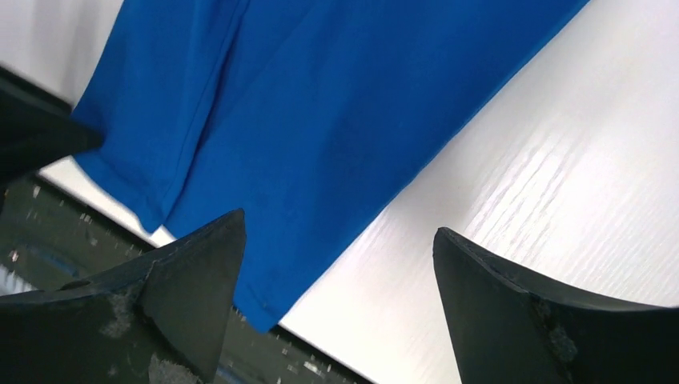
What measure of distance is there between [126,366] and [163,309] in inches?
0.59

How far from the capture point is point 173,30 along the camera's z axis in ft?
0.76

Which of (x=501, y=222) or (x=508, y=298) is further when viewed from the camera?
(x=501, y=222)

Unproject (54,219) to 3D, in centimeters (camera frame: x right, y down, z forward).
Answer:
(-25.6, 2.3, 30.5)

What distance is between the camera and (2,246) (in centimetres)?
32.4

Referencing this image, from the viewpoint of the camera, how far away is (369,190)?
0.715 feet

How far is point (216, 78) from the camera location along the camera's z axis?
0.23 metres

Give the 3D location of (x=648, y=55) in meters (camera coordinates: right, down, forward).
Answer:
(0.151, -0.068, 0.169)

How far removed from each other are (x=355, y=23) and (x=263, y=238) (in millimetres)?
152

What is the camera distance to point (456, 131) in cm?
19.7

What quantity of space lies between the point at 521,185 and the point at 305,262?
146 millimetres

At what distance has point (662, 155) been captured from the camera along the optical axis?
0.578ft

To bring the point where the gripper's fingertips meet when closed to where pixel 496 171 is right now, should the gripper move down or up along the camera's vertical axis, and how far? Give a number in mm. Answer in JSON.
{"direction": "up", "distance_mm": 29}

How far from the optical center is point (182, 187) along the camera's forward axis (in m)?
0.26

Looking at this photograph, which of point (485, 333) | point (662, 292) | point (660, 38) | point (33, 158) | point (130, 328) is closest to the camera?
point (130, 328)

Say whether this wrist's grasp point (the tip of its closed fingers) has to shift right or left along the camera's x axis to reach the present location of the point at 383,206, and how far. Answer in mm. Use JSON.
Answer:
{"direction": "right", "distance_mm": 30}

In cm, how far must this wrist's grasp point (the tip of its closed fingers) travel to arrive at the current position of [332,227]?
8.2

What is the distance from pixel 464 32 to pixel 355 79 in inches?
2.53

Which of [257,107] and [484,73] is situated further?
[257,107]

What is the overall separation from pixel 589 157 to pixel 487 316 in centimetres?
14.3

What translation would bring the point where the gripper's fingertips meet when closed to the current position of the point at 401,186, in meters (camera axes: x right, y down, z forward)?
(0.040, -0.021, 0.063)

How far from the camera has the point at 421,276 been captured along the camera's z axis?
0.738 feet

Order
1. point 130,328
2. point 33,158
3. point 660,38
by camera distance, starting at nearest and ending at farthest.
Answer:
1. point 130,328
2. point 660,38
3. point 33,158

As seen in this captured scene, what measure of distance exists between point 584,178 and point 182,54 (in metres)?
0.26

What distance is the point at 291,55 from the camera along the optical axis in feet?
0.69

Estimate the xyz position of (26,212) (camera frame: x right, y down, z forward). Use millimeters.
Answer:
(-288, 17, 313)

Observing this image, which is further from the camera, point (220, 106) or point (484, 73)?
point (220, 106)
